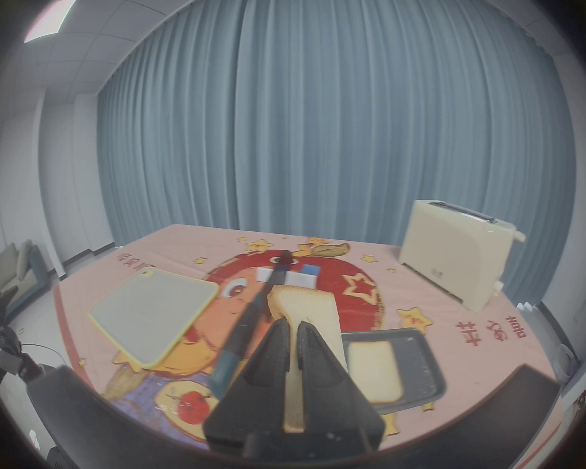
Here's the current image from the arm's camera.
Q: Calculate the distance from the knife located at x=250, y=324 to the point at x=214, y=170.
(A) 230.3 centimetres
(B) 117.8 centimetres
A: B
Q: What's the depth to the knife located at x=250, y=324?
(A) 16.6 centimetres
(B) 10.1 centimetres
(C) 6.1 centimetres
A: A
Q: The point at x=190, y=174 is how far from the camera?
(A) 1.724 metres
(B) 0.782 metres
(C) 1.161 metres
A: C
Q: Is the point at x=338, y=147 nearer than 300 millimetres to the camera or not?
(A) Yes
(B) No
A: B
